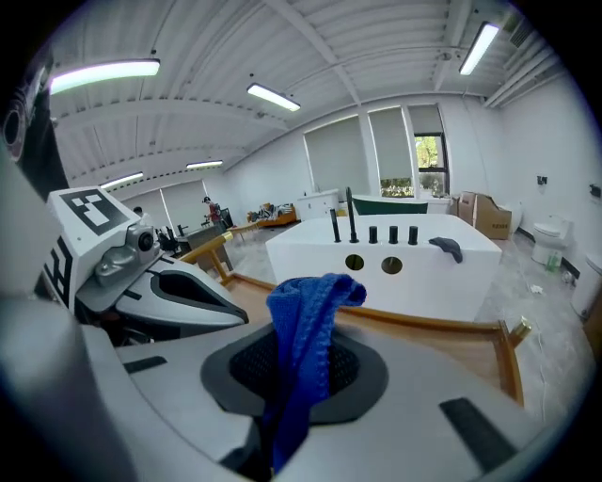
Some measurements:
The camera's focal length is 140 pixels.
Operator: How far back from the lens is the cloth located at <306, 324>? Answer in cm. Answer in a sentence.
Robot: Along the camera's viewing axis, the cloth located at <306, 324> is 7.5 centimeters out.
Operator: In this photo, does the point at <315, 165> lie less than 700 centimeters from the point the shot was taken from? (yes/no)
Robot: yes
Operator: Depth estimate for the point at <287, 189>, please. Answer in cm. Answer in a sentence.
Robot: The depth of the point at <287, 189> is 423.6 centimeters.
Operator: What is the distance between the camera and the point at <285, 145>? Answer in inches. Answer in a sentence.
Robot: Relative to the camera, the point at <285, 145> sits at a depth of 142.4 inches.
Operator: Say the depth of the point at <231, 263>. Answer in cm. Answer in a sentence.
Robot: The camera is separated from the point at <231, 263> by 249.1 centimeters.
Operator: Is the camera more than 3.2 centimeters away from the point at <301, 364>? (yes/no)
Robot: yes
